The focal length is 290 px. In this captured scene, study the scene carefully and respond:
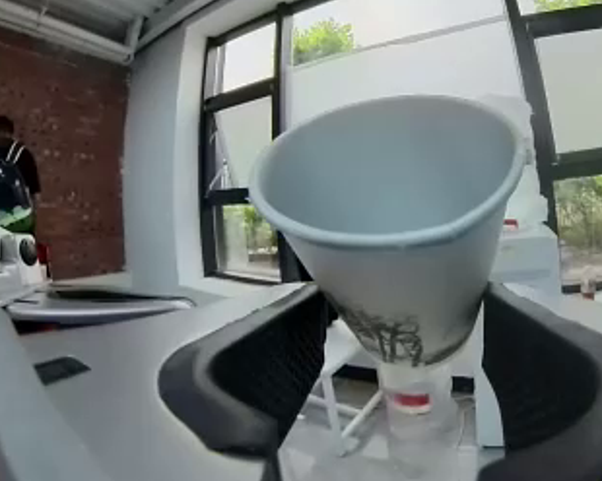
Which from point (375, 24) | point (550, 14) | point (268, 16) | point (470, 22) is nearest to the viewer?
point (550, 14)

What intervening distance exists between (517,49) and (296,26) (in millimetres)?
1686

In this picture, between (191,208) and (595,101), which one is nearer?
(595,101)

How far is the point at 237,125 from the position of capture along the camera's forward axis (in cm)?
242.0

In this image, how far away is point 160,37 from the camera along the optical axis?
8.296 ft

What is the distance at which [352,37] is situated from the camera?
166.6 centimetres

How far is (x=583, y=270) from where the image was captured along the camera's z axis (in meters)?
1.167

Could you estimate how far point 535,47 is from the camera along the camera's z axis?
96.3 centimetres

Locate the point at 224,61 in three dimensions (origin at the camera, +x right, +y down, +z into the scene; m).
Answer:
(-0.813, -1.567, 2.470)

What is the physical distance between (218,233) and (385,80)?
1901 mm

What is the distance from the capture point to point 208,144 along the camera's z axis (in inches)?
101.06

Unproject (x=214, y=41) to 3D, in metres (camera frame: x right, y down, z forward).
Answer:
(-0.948, -1.763, 2.448)

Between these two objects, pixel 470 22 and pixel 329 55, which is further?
pixel 329 55

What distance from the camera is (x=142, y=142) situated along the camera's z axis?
271.9 cm

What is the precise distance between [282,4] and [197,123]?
48.99 inches

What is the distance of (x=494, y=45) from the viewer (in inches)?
44.60

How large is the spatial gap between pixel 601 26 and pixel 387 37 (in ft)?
4.462

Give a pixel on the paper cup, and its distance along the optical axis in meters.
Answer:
(391, 200), 0.102 meters
